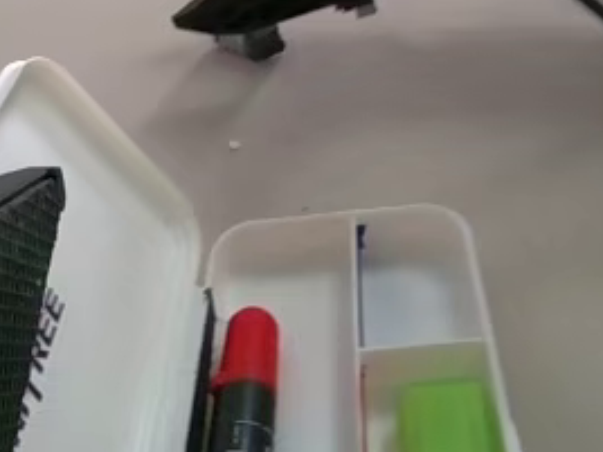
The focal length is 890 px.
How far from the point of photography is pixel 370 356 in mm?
262

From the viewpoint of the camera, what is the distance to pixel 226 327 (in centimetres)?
29.1

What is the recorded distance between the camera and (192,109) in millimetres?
398

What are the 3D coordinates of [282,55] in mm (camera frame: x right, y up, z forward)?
(-10, 82, 423)

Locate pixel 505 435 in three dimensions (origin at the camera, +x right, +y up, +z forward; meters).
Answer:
(0.052, -0.053, 0.234)

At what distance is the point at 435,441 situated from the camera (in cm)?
23.9

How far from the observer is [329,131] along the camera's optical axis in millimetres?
370

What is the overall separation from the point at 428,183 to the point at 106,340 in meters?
0.151

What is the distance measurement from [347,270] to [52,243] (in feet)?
0.667

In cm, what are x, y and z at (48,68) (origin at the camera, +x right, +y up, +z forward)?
(-7.2, 4.5, 24.8)

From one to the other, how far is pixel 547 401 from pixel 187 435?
0.328 ft

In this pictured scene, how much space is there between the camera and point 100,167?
0.846 feet

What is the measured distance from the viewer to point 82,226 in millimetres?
236

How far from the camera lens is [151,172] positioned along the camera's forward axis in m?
0.284

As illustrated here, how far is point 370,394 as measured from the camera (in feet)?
0.853
